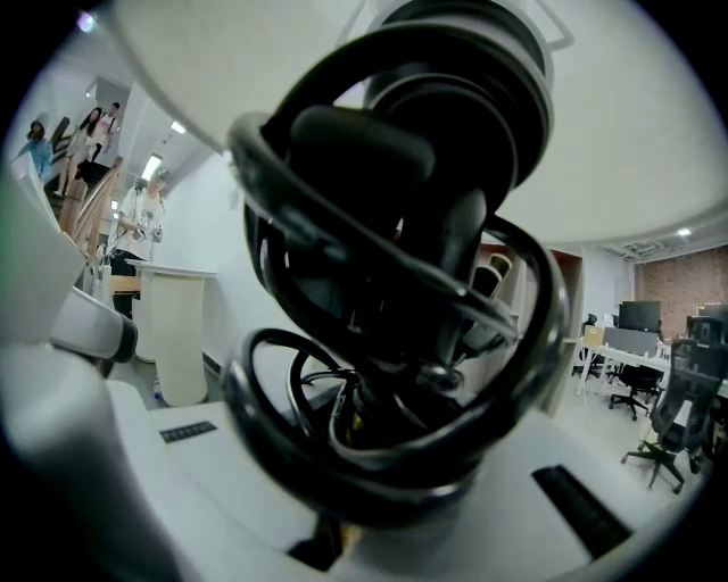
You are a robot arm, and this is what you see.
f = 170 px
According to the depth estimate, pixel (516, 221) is 0.51 m from the camera.
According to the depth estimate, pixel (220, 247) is 0.97 m from the camera.
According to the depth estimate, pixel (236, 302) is 0.89 m from the camera.
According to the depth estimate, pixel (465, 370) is 0.53 m from the camera.
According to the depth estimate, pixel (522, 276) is 0.38 m from the camera.
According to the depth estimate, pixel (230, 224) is 0.95 m from the camera.
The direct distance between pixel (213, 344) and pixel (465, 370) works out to 1.53 m.
